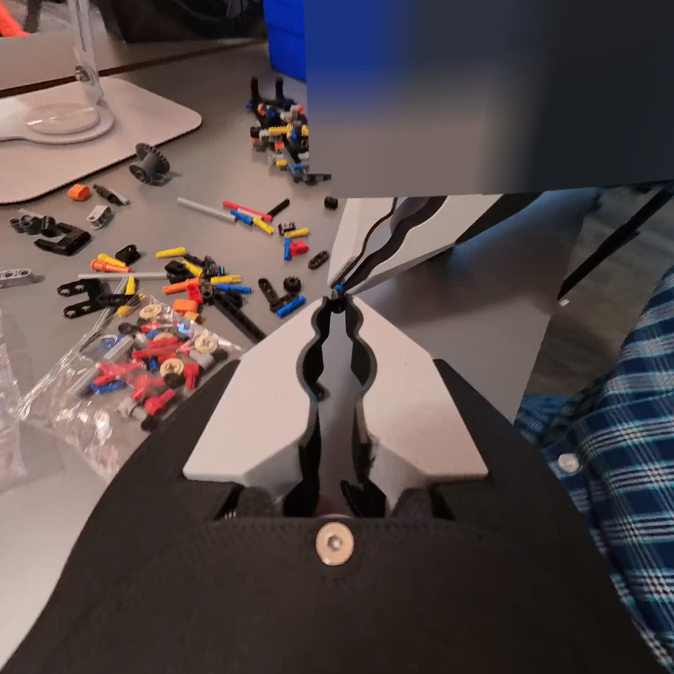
Q: So how far away from us is the surface at (254, 22) in this picture? [m] Just the number.
A: 0.519
Q: So how far away from us is the surface at (476, 260) in this picture? [m] Just the number.
A: 0.275
Q: So how far away from us is the surface at (369, 622) in this picture? [m] Just the number.
A: 0.042
Q: So how far away from us is the surface at (49, 561) in this picture? [m] Just the number.
A: 0.131
Q: So how far away from us is the surface at (21, 26) in this picture? [m] Just the number.
A: 2.316
Q: So how far away from us is the surface at (202, 107) in this picture? [m] Just the number.
A: 0.369
Q: depth from camera for the surface at (126, 146)
[m] Just the number.
A: 0.296
Q: Please determine how far apart the surface at (202, 107) and the surface at (476, 260) are. [m] Just the number.
A: 0.372
